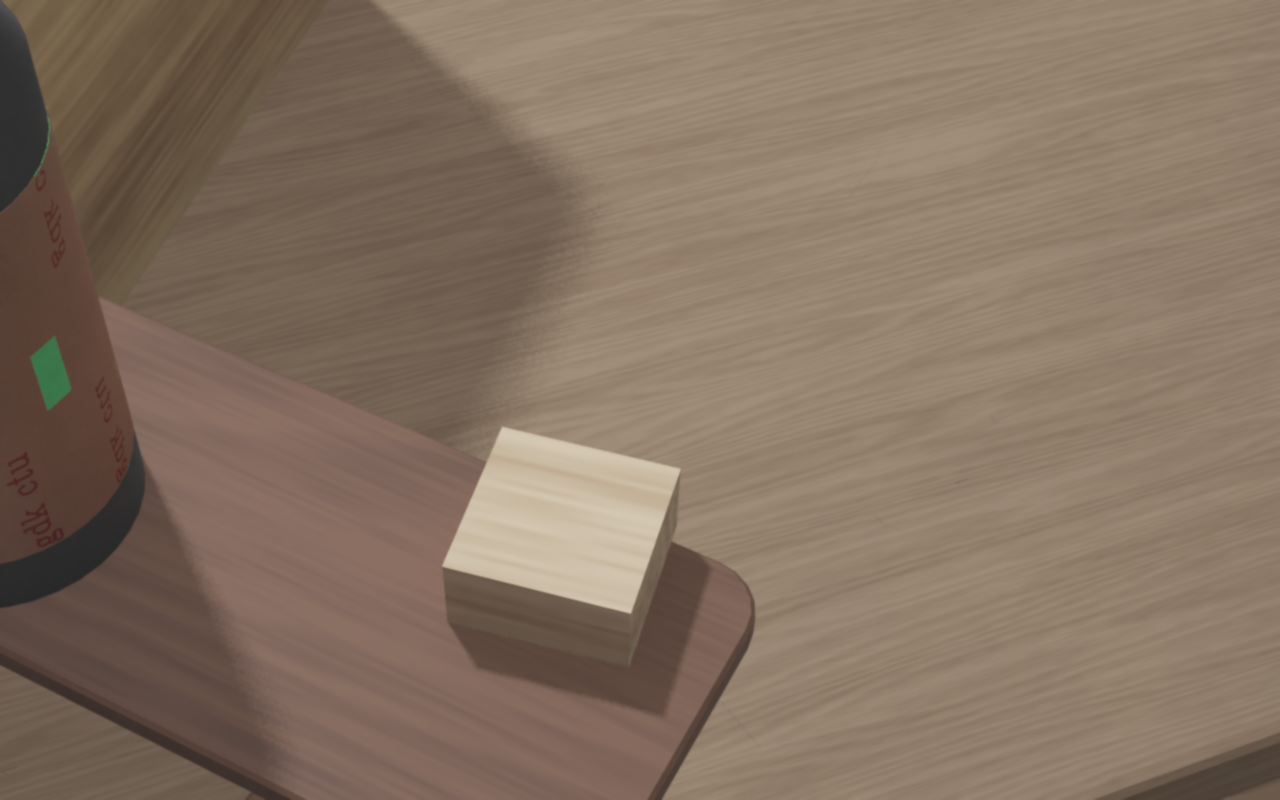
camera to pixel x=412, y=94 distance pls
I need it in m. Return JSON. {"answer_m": 0.729}
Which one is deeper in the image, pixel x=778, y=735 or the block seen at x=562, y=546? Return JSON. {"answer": "pixel x=778, y=735"}
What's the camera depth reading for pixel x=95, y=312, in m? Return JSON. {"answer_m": 0.381}
